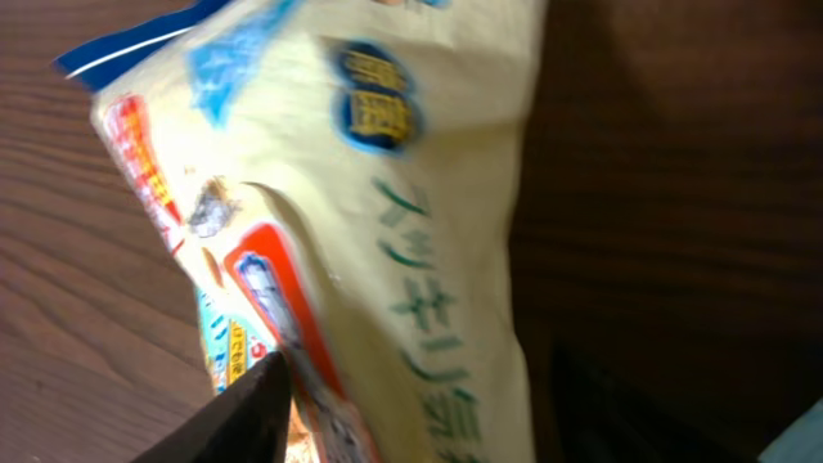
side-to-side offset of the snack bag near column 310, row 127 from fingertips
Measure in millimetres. Just about 19 mm to the left.
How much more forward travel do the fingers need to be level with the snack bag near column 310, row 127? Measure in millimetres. Something like 10 mm.
